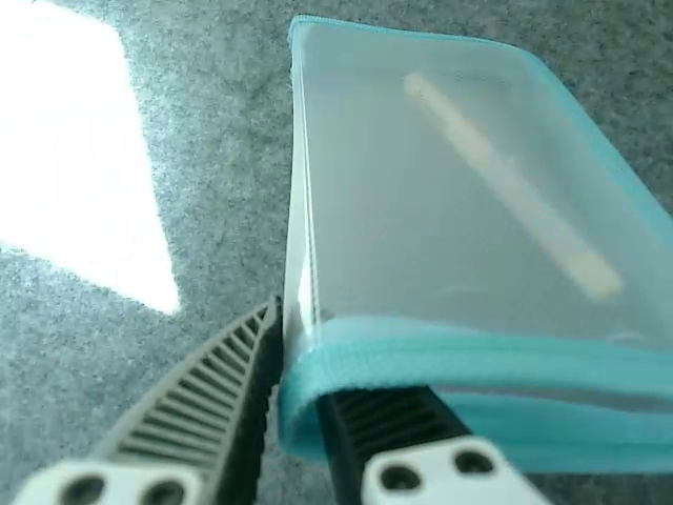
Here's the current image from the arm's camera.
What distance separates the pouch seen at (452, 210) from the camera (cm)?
about 17.7 centimeters
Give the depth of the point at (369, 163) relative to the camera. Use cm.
about 17.3 centimeters
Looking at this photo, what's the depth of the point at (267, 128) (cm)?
about 23.6 centimeters
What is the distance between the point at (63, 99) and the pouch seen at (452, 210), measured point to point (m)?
about 0.202 meters
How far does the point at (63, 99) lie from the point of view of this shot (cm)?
about 24.1 centimeters
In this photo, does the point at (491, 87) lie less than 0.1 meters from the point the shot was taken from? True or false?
false
